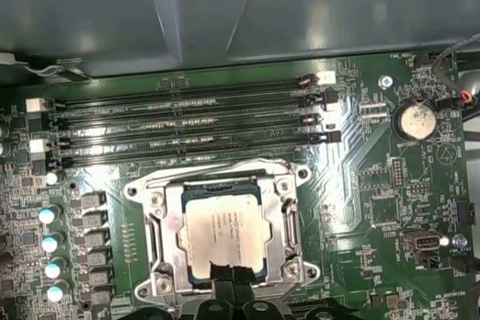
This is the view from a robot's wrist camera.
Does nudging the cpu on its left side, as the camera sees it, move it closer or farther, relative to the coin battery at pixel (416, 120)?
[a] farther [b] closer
[b] closer
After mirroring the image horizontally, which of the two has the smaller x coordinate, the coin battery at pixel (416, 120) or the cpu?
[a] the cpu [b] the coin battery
[b] the coin battery
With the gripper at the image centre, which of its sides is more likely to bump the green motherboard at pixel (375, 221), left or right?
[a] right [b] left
[a] right
